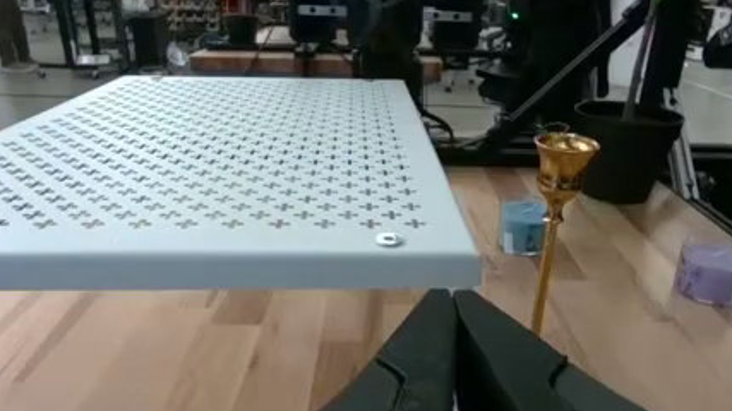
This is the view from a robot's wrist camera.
range to the candlestick cup seen at [564, 156]:
27.7 centimetres
real distance the candlestick cup seen at [564, 156] to point [424, 338]:
22.0 centimetres
distance camera to point [258, 336]:
39.3 centimetres
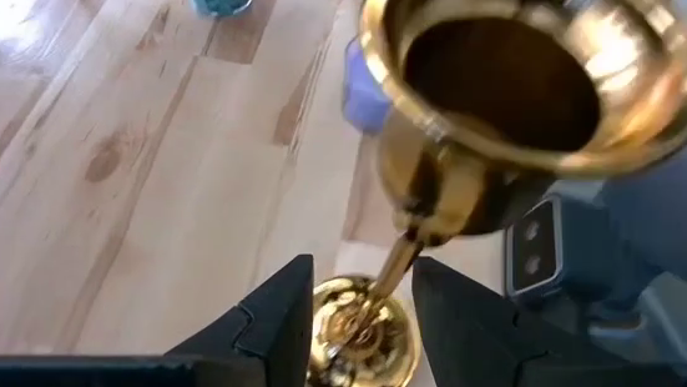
range to point [94, 28]:
30.4 centimetres
real distance point [435, 340] to point [79, 104]:
28.6 centimetres
distance camera to point [31, 88]:
27.2 centimetres
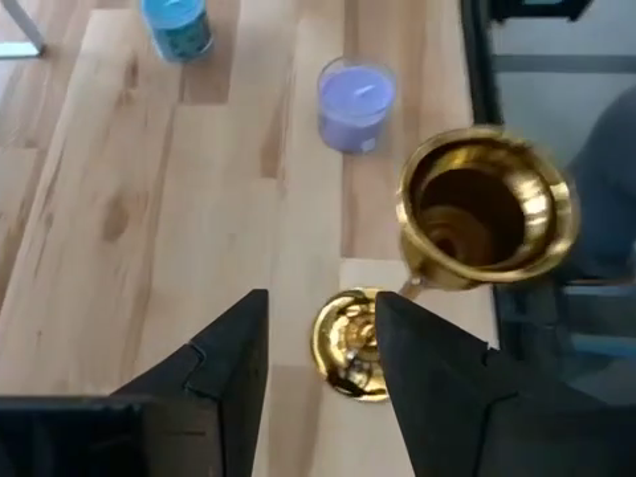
range to the brass candlestick seen at [440, 272]:
8.8 centimetres
real distance point [210, 187] to the brass candlestick seen at [440, 272]:
24.0 centimetres
distance camera to point [342, 329]:
26.2 centimetres
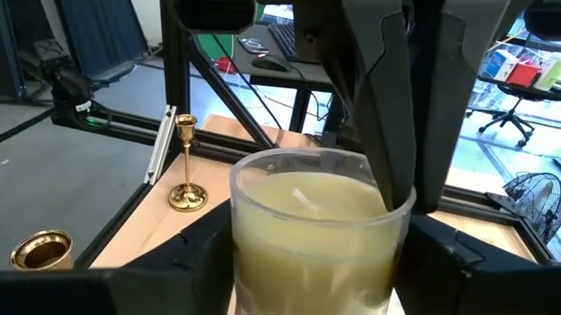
range to the jar seen at [316, 228]:
6.3 centimetres
real distance point [274, 39] to the jar seen at [316, 228]:
119.4 centimetres
distance camera to point [274, 39]:
114.8 centimetres
